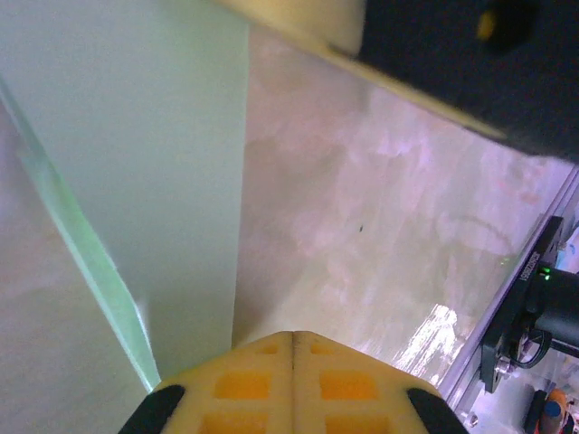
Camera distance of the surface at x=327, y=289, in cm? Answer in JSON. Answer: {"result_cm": 11.1}
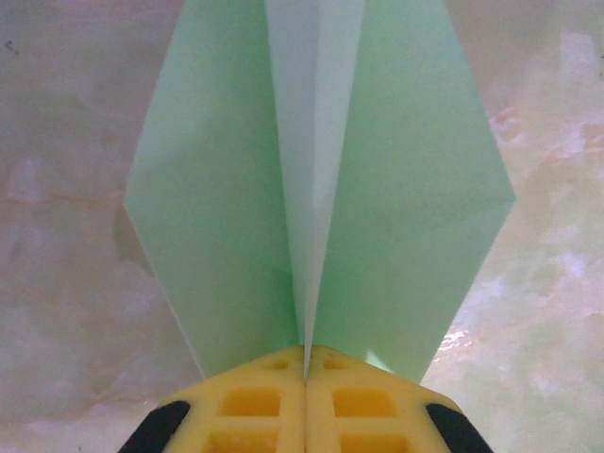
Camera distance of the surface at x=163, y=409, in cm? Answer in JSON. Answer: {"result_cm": 6.3}
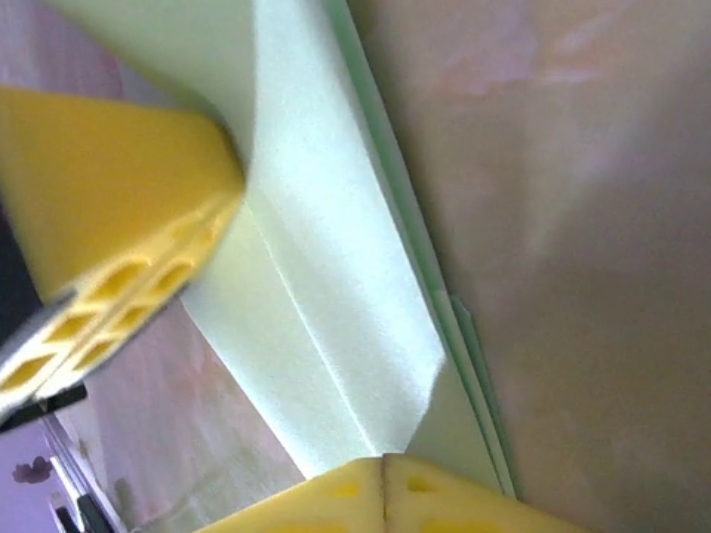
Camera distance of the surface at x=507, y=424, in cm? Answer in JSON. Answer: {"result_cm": 7.3}
